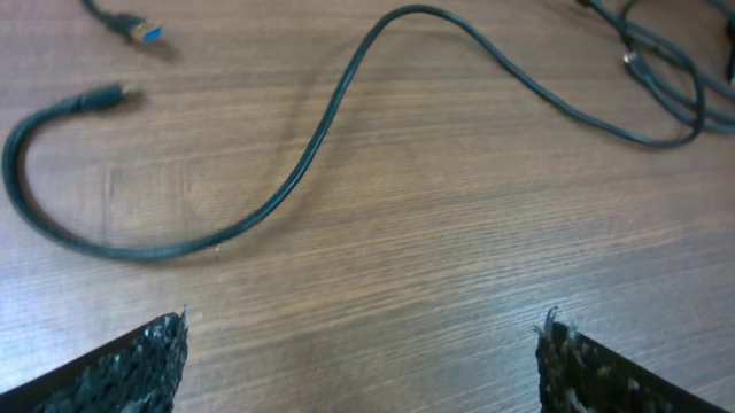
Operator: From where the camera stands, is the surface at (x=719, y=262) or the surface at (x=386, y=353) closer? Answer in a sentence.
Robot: That would be the surface at (x=386, y=353).
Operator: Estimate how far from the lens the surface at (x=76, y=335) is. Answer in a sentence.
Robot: It's 15.5 cm away.
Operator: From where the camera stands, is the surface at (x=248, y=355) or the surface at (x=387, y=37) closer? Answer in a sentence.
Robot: The closer one is the surface at (x=248, y=355).
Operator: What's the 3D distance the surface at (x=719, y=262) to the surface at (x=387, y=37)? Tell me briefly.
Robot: 29.0 cm or so.
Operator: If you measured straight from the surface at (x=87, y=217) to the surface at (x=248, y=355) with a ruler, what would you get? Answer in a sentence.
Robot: The distance is about 10.2 cm.
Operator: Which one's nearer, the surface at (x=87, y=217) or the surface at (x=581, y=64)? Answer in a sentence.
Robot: It's the surface at (x=87, y=217).
